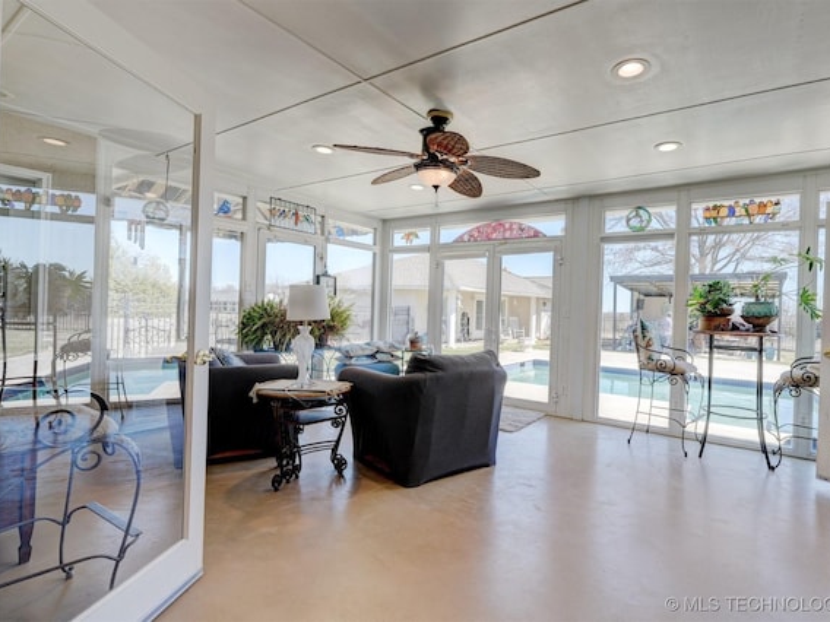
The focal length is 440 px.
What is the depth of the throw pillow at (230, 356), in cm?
366.2
